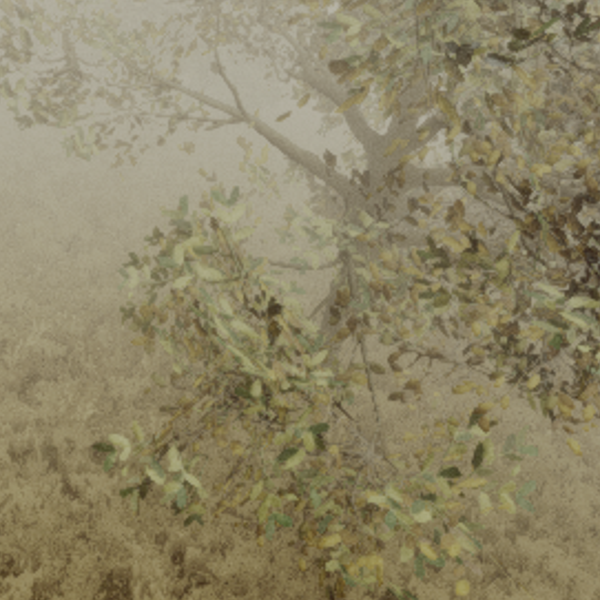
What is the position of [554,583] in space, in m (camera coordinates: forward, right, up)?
(8.60, 2.79, -3.22)

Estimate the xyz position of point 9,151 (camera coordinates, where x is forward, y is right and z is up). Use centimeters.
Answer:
(1828, -795, 405)

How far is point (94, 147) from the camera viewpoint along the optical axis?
8.85 meters

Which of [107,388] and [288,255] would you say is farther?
[288,255]

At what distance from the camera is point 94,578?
6.53 m

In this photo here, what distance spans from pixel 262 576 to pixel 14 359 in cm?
440

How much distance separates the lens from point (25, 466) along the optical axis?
7.54 m

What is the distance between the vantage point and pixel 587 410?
486 centimetres

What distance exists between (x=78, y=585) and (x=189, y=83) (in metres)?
28.9

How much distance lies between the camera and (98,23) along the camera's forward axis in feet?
29.8

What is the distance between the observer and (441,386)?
1175 centimetres

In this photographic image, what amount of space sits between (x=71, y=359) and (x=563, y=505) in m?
6.54

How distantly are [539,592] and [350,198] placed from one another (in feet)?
16.2

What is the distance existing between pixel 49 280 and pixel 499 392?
299 inches

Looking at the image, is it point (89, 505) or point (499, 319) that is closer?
point (499, 319)

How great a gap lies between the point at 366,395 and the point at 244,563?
408 cm

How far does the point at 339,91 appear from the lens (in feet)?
30.2

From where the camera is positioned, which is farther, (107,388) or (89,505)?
(107,388)

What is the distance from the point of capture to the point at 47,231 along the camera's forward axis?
43.3 feet

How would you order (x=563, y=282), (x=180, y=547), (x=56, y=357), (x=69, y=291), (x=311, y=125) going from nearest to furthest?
1. (x=563, y=282)
2. (x=180, y=547)
3. (x=56, y=357)
4. (x=69, y=291)
5. (x=311, y=125)

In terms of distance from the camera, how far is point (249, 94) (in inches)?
1060

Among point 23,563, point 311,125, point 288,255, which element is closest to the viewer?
point 23,563

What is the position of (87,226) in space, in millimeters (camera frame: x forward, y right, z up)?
(14356, -4520, 1537)
